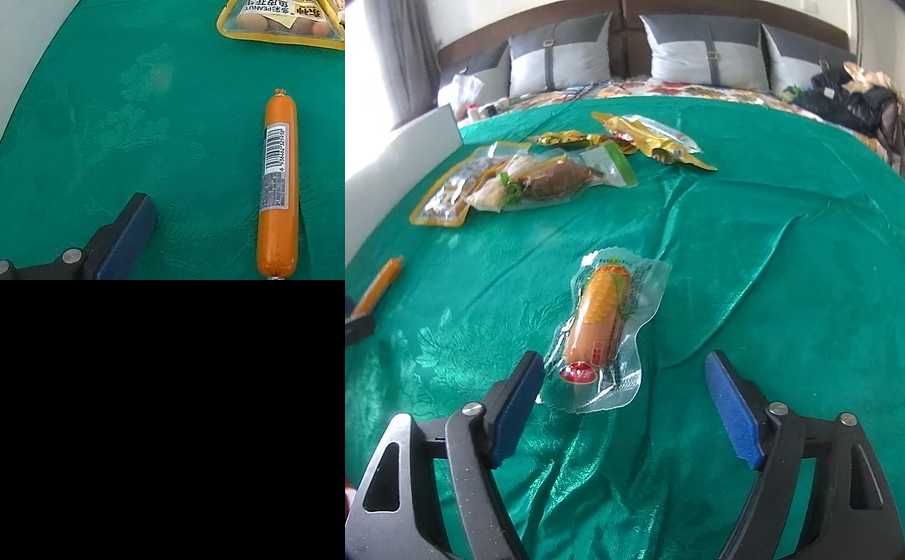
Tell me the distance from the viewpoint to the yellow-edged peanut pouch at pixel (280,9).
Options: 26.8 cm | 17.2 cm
17.2 cm

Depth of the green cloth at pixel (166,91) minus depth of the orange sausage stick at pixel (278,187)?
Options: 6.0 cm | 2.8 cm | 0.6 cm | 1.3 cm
6.0 cm

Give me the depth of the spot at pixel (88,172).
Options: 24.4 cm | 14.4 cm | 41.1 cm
14.4 cm

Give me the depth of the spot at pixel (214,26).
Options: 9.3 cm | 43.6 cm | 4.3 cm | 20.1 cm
20.1 cm

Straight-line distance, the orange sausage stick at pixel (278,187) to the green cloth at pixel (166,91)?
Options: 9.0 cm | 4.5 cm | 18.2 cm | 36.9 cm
9.0 cm

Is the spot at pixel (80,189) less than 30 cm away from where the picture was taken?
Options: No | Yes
Yes

